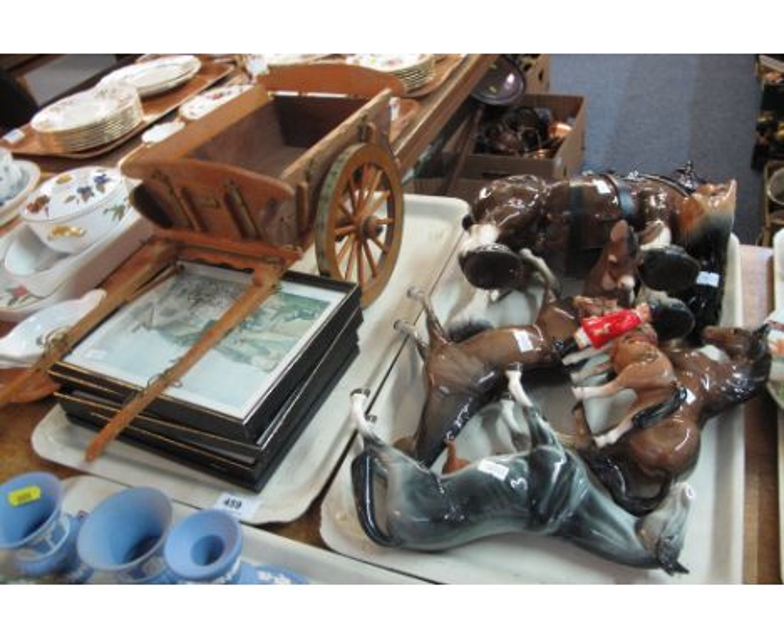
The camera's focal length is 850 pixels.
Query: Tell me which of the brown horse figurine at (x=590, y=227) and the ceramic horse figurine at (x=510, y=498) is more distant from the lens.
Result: brown horse figurine
